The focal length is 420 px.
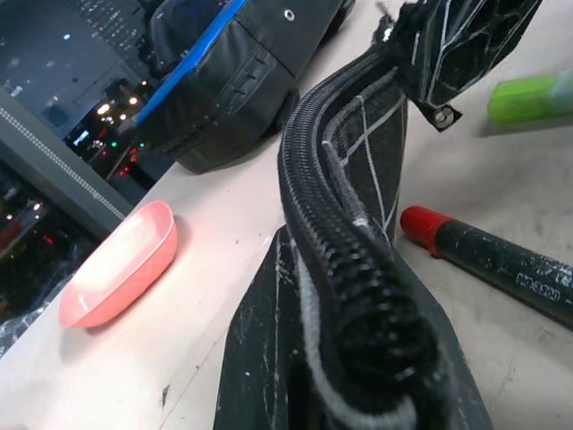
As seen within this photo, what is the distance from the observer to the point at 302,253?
0.063m

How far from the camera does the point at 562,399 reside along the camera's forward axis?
0.426 feet

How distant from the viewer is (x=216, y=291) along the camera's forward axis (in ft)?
1.035

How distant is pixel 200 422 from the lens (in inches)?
8.90

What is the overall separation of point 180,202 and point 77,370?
8.72 inches

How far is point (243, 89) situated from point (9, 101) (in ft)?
1.840

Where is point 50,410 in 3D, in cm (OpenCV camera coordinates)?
(-19.8, 16.4, 34.9)

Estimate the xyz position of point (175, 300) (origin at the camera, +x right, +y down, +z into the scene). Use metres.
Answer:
(-0.092, 0.071, 0.348)

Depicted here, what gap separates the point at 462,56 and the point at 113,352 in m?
0.350

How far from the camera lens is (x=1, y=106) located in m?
0.734

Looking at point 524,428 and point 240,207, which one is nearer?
point 524,428

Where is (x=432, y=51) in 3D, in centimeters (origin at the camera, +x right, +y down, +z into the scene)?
(3.7, -4.1, 10.4)

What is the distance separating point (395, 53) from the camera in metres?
0.106

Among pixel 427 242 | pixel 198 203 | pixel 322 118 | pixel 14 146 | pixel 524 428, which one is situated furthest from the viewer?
pixel 14 146

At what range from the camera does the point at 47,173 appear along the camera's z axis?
2.600 feet

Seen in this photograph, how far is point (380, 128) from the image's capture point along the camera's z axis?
0.347 ft

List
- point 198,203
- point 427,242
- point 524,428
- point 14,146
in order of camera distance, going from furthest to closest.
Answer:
point 14,146 > point 198,203 > point 427,242 > point 524,428

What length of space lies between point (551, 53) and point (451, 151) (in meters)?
0.090

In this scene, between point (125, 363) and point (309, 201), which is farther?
point (125, 363)

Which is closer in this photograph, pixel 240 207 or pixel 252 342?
pixel 252 342

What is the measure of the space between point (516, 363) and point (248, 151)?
38.7 cm

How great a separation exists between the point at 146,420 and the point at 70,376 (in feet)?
0.518

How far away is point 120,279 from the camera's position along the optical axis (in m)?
0.442
